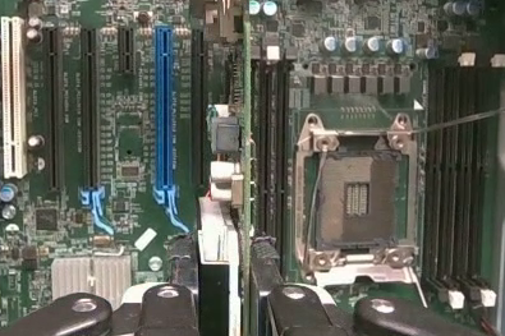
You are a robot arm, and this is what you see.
**Question:** More than 3 centimetres wide: is that true of the bare CPU socket seen at (x=355, y=193)? (yes/no)
**Answer:** yes

